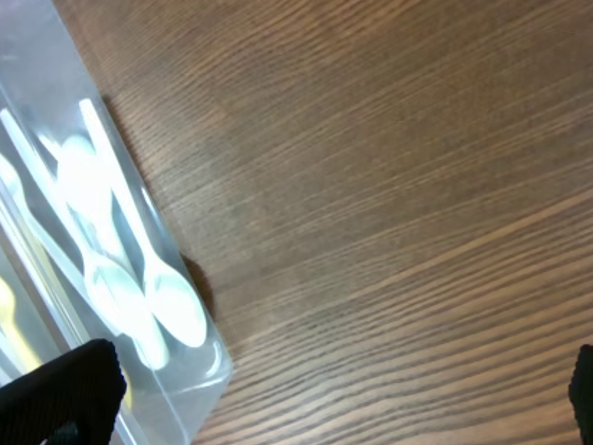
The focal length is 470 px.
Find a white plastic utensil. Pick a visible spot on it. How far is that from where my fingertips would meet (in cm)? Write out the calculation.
Where the fingertips would meet: pixel (344, 365), depth ≈ 9.5 cm
White plastic utensil: pixel (117, 298), depth ≈ 31.1 cm
Ahead = object depth - fingertip depth = 31.1 - 9.5 = 21.6 cm
Right of the fingertips ≈ -15.2 cm
Down from the fingertips ≈ 3.5 cm
Distance = √(ahead² + right² + down²) = √(21.6² + (-15.2)² + 3.5²) = 26.6 cm
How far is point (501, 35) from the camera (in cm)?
22.0
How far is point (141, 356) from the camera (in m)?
0.319
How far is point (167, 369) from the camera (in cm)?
31.9
